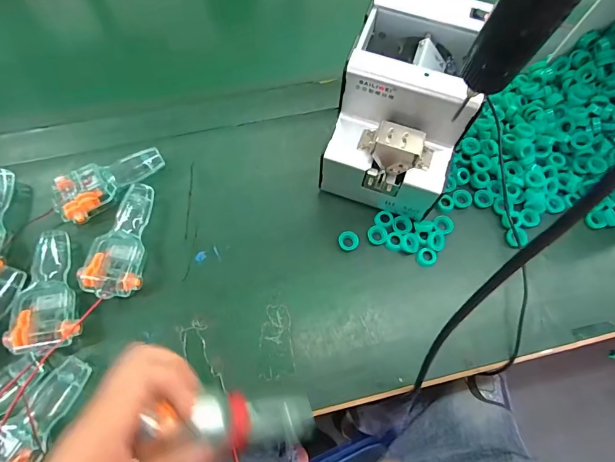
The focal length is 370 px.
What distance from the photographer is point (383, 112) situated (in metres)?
0.385

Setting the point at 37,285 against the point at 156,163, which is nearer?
the point at 37,285

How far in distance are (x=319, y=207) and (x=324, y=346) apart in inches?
6.20

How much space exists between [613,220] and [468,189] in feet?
0.539

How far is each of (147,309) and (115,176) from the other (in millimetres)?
158

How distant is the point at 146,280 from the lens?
1.327 feet

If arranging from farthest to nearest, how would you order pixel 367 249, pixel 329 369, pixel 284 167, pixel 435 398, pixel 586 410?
pixel 586 410 → pixel 435 398 → pixel 284 167 → pixel 367 249 → pixel 329 369

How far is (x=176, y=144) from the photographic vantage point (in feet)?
1.540

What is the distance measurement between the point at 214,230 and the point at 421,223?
0.778 feet

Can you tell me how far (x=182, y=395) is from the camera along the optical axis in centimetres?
24.0

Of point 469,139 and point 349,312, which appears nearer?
point 349,312

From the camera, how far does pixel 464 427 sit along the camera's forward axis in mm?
520

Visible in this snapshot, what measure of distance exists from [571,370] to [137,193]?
1.188 meters

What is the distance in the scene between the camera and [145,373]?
0.235 m

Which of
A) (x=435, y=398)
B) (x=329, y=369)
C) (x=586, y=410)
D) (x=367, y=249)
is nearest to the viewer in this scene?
(x=329, y=369)

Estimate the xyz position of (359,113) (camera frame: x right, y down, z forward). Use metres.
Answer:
(0.055, -0.122, 0.389)

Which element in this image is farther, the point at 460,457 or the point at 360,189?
the point at 460,457

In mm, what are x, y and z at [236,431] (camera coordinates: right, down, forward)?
(-49, 137, 259)

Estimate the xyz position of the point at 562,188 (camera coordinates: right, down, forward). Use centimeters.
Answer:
(30.8, -5.2, 44.8)

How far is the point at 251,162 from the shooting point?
464mm

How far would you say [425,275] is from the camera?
1.336 feet

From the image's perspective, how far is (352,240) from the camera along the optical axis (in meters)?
0.422

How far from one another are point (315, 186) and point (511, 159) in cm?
24.4
